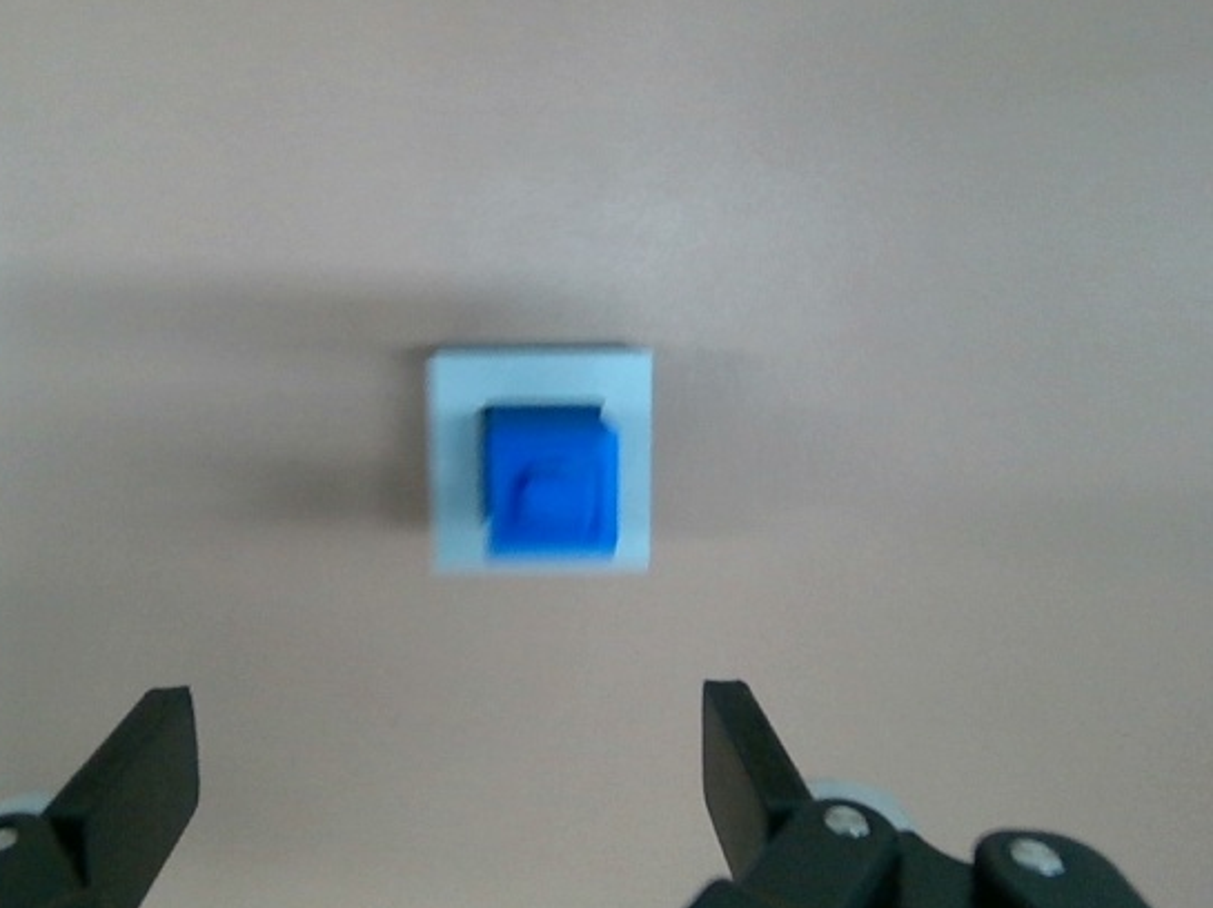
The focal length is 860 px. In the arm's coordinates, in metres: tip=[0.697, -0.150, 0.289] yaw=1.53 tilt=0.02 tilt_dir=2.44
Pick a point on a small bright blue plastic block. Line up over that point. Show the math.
Small bright blue plastic block: at (553, 457)
Spot straight below the gripper: (482, 461)
Offset right in the picture ≈ 0.028 m
Offset up in the picture ≈ 0.004 m
Picture right, in the arm's axes = (cos(yaw), sin(yaw)) = (cos(1.53), sin(1.53)) = (0.041, 0.999)
Picture up, in the arm's axes = (-sin(yaw), cos(yaw)) = (-0.999, 0.041)
Move = offset right * picture right + offset up * picture up = 0.028 * (0.041, 0.999) + 0.004 * (-0.999, 0.041) = (-0.003, 0.028) m
Target = tip + move = (0.697, -0.150) + (-0.003, 0.028) = (0.694, -0.122) m
Distance to move = sqrt((-0.003)^2 + 0.028^2) = 0.028 m
Lined up already (within 0.02 m)? 0.028 >= 0.02, so no
